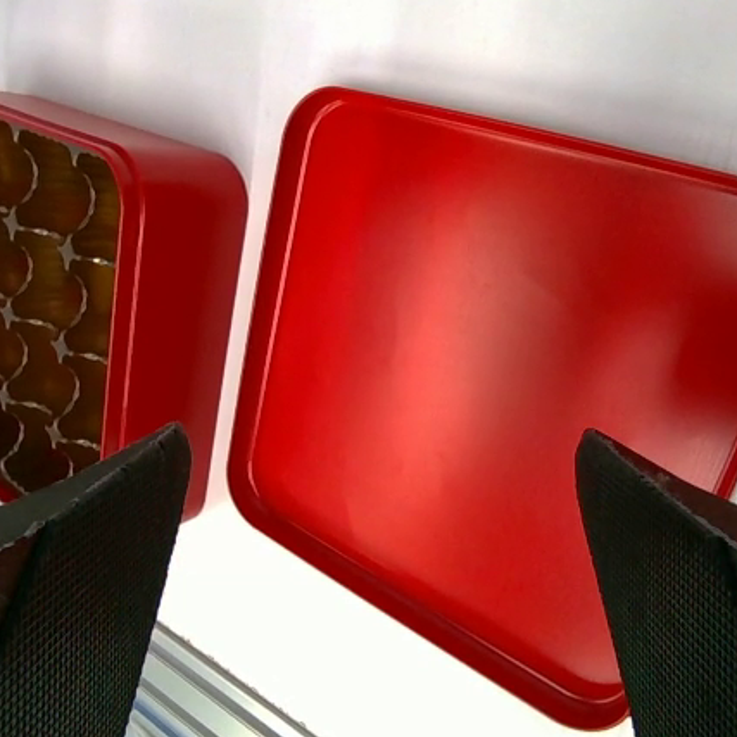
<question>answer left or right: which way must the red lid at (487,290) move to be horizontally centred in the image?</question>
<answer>Left</answer>
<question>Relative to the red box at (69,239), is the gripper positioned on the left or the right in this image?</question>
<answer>Right</answer>
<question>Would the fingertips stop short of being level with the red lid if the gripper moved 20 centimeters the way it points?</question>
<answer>No</answer>
